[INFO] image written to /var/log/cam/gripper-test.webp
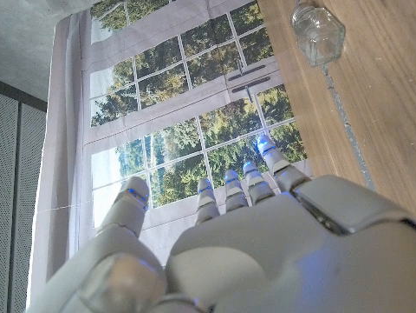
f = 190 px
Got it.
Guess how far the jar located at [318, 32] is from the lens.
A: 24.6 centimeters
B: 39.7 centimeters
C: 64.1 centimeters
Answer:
A
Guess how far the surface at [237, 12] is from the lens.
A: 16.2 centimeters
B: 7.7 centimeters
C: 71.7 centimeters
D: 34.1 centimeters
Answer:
C
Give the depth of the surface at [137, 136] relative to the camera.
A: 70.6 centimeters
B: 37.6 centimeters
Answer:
A
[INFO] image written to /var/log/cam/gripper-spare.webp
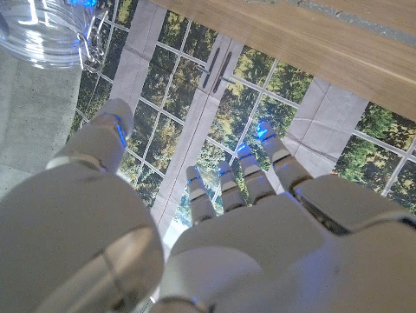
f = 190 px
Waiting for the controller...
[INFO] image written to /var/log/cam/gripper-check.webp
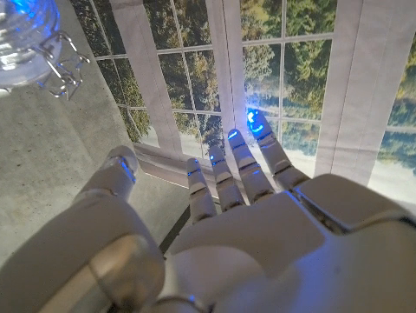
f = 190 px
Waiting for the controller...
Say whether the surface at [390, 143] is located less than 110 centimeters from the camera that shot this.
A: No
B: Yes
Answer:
B
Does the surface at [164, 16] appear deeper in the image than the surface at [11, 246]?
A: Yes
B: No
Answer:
B
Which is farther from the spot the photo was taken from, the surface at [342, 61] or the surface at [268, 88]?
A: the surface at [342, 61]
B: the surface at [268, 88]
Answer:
B
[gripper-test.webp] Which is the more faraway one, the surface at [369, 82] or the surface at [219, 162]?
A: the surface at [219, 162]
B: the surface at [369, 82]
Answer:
A
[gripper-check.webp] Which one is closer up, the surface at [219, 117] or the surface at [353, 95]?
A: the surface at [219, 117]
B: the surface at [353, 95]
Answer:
B
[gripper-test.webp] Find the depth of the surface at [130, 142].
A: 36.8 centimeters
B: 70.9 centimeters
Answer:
B
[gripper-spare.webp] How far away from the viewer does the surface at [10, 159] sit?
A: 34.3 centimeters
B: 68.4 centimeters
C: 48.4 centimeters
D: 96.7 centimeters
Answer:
D
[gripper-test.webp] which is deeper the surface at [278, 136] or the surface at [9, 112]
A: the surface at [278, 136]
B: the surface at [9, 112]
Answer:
B
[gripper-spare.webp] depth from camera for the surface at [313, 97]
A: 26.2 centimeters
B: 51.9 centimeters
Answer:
B
